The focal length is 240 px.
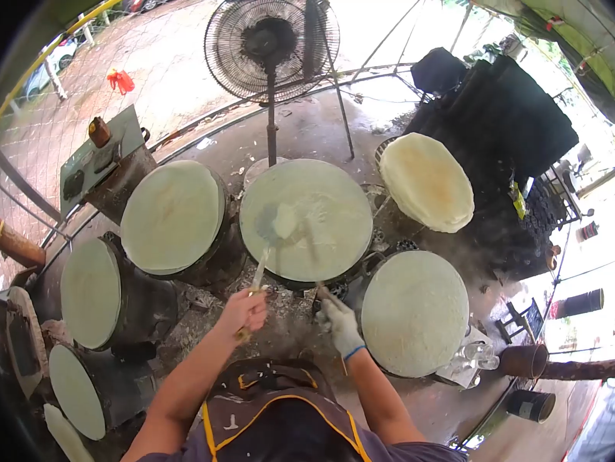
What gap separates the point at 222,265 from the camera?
853mm

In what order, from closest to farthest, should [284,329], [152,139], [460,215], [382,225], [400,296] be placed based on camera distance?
[400,296] < [460,215] < [382,225] < [284,329] < [152,139]

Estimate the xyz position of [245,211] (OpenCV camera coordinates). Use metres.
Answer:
(-0.182, -0.058, 0.677)

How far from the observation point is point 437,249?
162.9cm

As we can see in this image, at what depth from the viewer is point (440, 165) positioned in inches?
29.34

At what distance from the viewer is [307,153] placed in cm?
185.7

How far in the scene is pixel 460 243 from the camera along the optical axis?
154.9cm

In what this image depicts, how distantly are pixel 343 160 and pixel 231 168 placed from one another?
0.868 metres

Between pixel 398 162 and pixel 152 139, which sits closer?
pixel 398 162

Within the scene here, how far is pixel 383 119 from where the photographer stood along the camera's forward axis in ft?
6.881

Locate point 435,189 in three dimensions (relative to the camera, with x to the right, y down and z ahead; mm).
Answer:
(428, -142, 704)

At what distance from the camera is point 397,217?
93.0 cm

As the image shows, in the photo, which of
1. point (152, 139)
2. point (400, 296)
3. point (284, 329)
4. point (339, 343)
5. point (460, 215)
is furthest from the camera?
point (152, 139)

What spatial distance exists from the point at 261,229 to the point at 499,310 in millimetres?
2183

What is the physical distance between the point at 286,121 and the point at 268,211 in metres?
1.621

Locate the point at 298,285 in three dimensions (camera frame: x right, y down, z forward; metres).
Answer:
(-0.028, 0.152, 0.651)

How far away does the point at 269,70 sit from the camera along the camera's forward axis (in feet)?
2.572

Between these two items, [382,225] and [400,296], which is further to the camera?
[382,225]

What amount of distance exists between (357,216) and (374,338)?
359mm

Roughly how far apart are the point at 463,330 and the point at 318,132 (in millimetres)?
1833

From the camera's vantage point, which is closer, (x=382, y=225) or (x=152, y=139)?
(x=382, y=225)

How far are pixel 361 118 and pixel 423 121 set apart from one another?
810 mm

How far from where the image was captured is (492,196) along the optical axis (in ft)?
4.023
